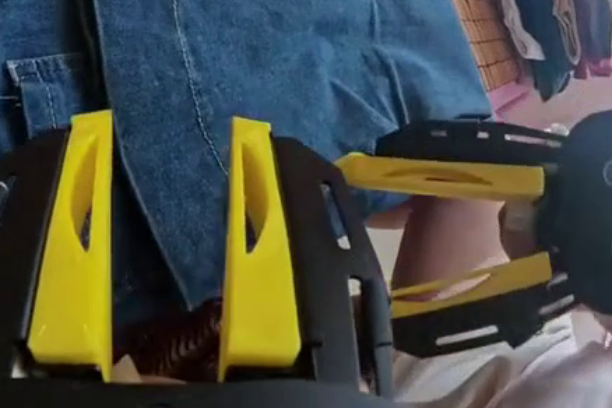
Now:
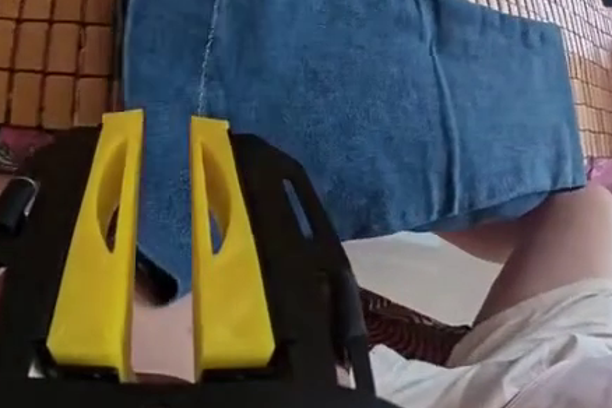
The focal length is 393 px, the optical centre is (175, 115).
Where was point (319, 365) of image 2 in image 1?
on the gripper
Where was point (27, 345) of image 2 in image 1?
on the gripper
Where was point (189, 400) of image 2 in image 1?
on the gripper
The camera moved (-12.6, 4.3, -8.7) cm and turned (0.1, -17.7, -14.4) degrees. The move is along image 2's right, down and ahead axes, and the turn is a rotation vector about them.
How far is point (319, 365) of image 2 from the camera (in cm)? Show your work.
Match in image 1: it moves with the camera, so can't triangulate
Depth by eye ≈ 5.8 cm
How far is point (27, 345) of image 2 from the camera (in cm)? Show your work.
Match in image 1: it moves with the camera, so can't triangulate
Depth by eye ≈ 6.0 cm
